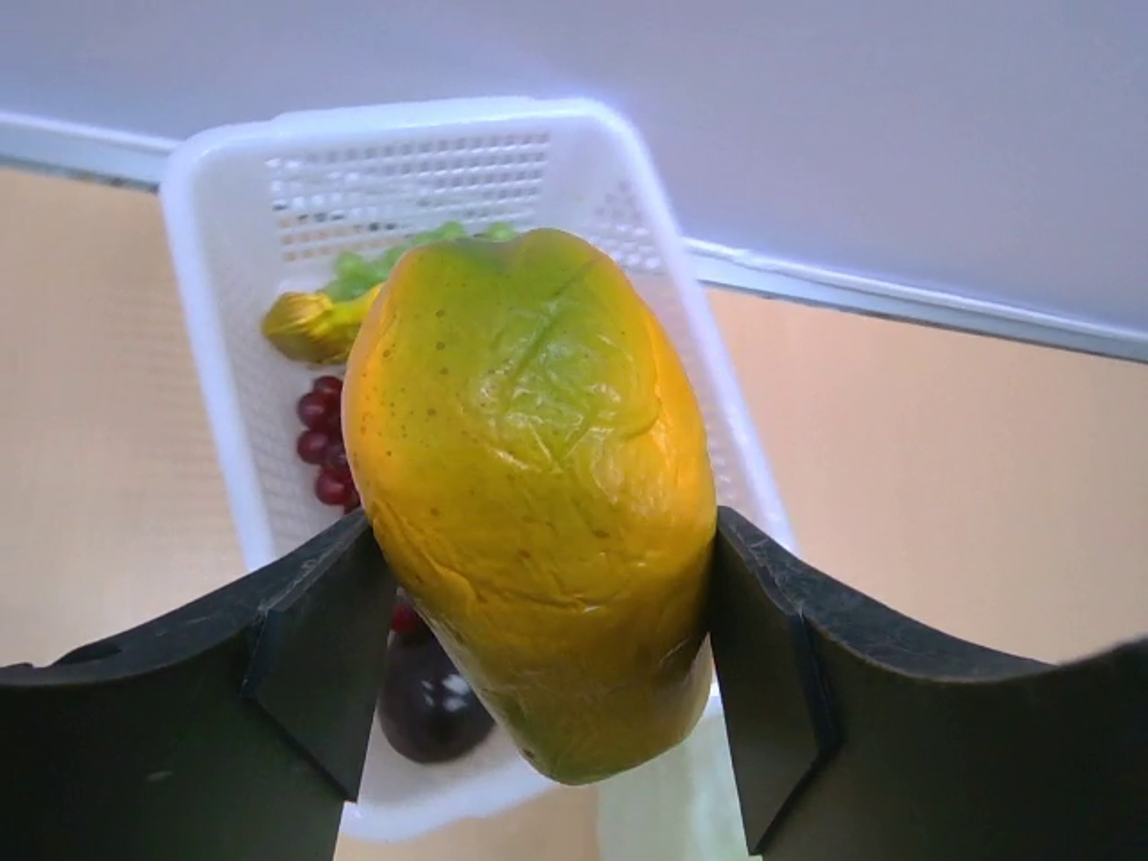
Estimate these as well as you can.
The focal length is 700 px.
How long is the yellow-green fruit in actual size (cm)? Round it. Answer in JSON.
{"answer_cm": 10}
The yellow-green fruit — how wide is it in reality (cm)? Round it. Answer in JSON.
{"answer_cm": 6}
Please report the distance between the lens and the white basket. [cm] Round it. Answer in JSON.
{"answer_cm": 39}
So how far away from us is the yellow-green fruit in this picture (cm)? Round it. Answer in JSON.
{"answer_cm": 10}
Give the 3D distance separating the yellow-green fruit at (530, 485) and the white basket at (431, 122). [cm] Round it. Answer in JSON.
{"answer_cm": 34}
